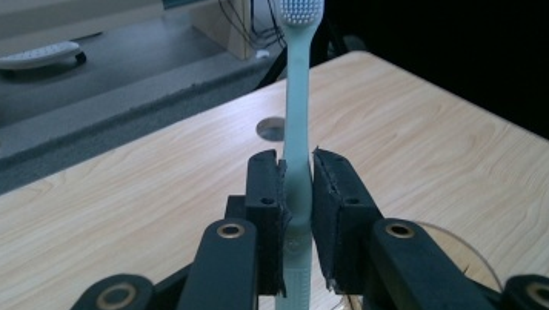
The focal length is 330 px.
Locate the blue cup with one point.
No blue cup in view
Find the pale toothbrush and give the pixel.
297,114
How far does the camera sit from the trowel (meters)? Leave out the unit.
No trowel in view
